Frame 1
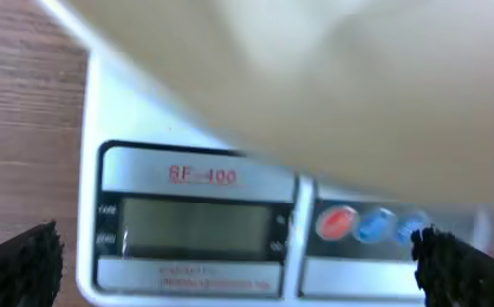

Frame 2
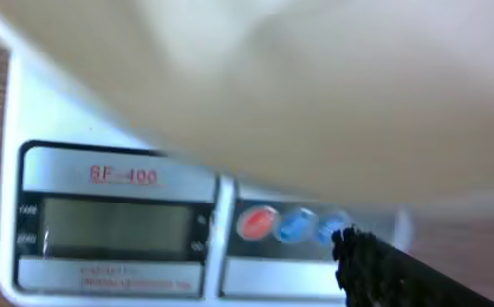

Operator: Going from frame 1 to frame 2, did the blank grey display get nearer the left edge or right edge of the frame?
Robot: left edge
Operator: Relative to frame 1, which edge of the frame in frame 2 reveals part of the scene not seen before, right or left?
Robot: right
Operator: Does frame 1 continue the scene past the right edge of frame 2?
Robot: no
